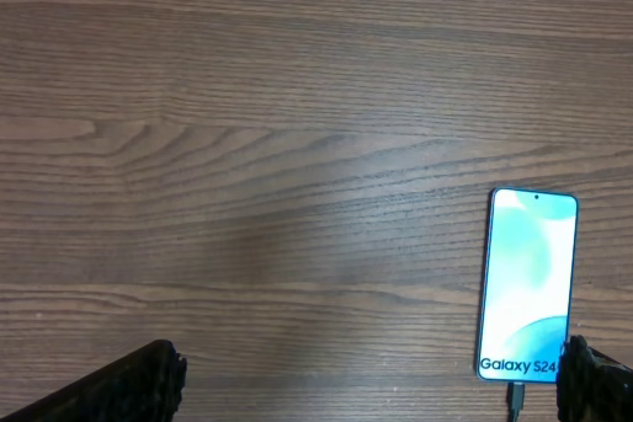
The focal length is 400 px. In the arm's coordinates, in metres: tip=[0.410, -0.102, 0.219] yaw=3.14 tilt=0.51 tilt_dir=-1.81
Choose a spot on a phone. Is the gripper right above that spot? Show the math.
Phone: at (528, 263)
Where the gripper would land: (337, 273)
Offset right in the image ≈ 0.158 m
Offset up in the image ≈ 0.008 m
Image right, in the arm's axes = (cos(yaw), sin(yaw)) = (cos(3.14), sin(3.14)) = (-1.000, 0.002)
Image up, in the arm's axes = (-sin(yaw), cos(yaw)) = (-0.002, -1.000)
Move = offset right * image right + offset up * image up = 0.158 * (-1.000, 0.002) + 0.008 * (-0.002, -1.000) = (-0.158, -0.008) m
Target = tip + move = (0.410, -0.102) + (-0.158, -0.008) = (0.252, -0.110) m
Length of the move = sqrt((-0.158)^2 + (-0.008)^2) = 0.158 m
Lined up (within 0.02 m)? 0.158 >= 0.02, so no
